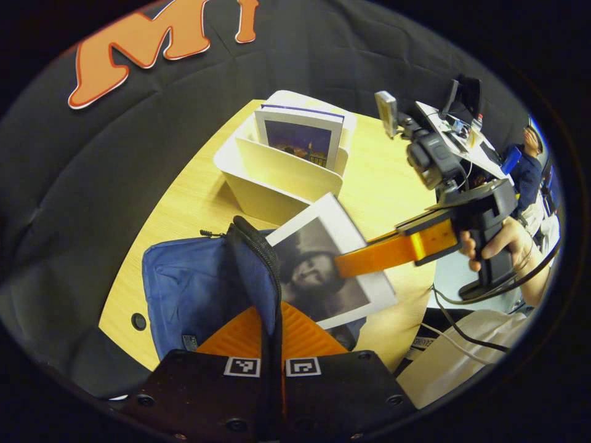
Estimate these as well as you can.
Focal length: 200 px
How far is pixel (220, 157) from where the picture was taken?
around 0.333 m

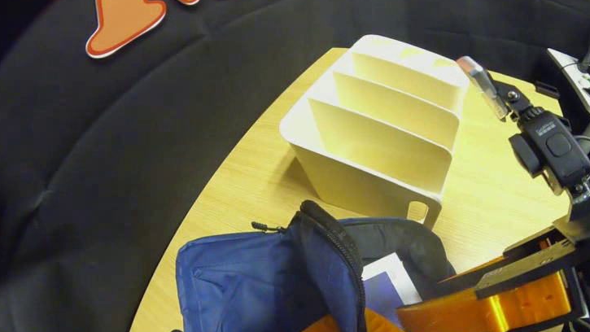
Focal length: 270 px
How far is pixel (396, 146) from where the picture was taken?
around 0.369 m

